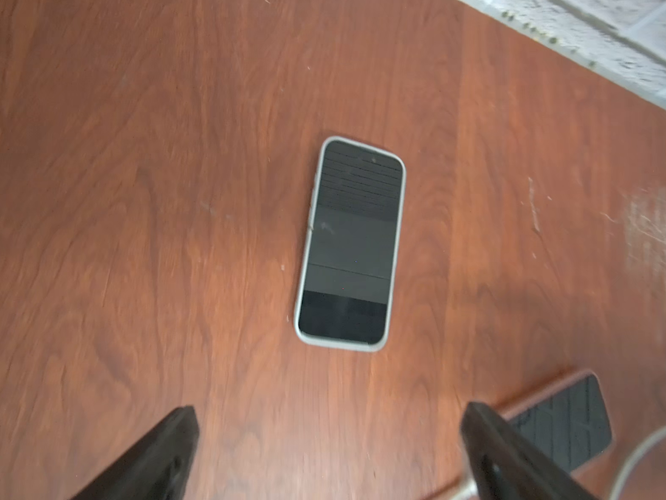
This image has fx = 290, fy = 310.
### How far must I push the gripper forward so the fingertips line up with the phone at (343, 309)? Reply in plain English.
Close to 10.8 cm.

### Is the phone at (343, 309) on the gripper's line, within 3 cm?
no

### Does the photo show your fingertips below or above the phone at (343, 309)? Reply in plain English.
In the photo, the fingertips are below the phone at (343, 309).

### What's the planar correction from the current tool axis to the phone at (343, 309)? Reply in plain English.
Move the gripper 0.7 cm right and 4.7 cm down.

